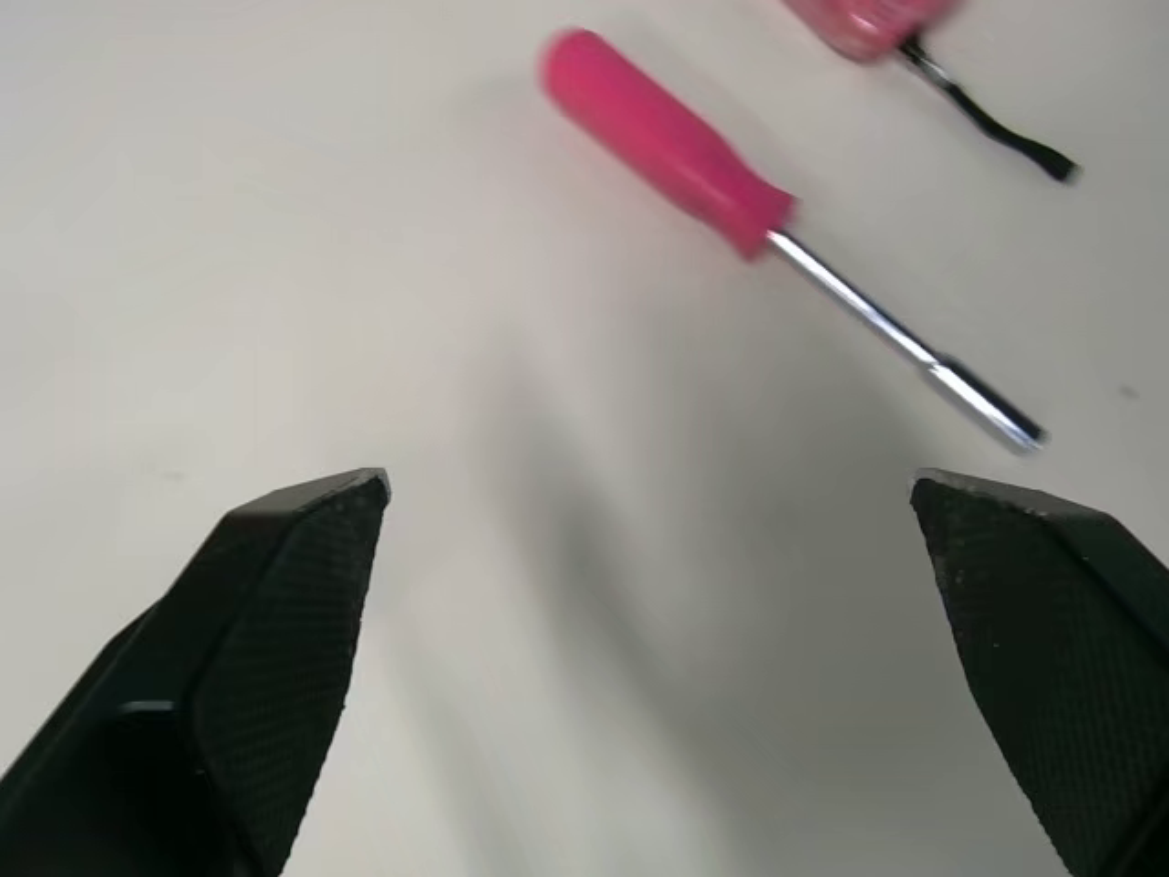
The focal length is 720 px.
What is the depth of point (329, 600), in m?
0.078
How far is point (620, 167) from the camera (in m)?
0.207
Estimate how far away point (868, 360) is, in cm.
19.0
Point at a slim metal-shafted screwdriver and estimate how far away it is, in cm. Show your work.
Location: (603, 92)
Edge pixels: (550, 47), (1036, 449)
Apparent size = √((1036 − 550)² + (449 − 47)²) = 631 px
Physical size ≈ 16.9 cm
Depth = focal length × physical size / apparent size = 720 × 16.9 / 631 = 19.3 cm
